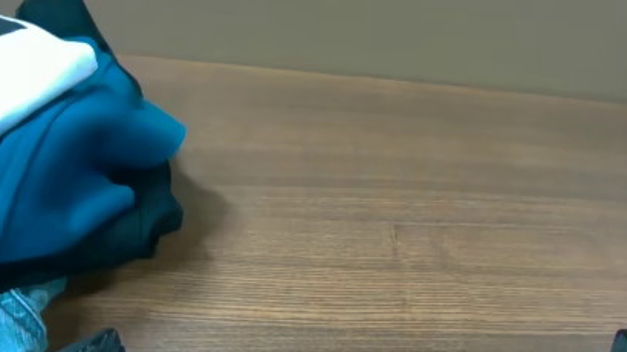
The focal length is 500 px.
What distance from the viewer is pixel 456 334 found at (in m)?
0.30

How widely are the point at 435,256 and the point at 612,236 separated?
165 millimetres

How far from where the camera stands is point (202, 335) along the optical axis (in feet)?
0.96

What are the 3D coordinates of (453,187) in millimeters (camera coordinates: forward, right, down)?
(435, 126, 10)

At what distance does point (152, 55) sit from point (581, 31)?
518mm

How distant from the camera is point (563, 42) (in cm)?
58.0

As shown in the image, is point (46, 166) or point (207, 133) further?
point (207, 133)

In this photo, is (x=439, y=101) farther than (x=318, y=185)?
Yes

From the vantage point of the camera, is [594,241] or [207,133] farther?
[207,133]

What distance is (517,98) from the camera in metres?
0.60

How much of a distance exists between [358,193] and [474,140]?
0.17m

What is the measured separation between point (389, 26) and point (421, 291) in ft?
1.17

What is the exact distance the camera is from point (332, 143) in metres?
0.48

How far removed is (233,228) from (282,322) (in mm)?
93

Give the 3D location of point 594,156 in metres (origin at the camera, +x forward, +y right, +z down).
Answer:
(0.498, 0.299, -0.020)

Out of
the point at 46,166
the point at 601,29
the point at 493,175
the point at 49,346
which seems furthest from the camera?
the point at 601,29

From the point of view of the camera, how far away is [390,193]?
419mm

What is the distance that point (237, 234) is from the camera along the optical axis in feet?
1.20

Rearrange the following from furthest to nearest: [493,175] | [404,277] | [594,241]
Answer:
[493,175] → [594,241] → [404,277]

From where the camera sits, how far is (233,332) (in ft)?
0.97

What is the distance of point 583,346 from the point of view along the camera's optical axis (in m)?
0.30

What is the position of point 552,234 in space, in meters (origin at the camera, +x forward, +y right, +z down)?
(0.388, 0.197, 0.049)

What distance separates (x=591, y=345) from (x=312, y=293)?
7.19 inches
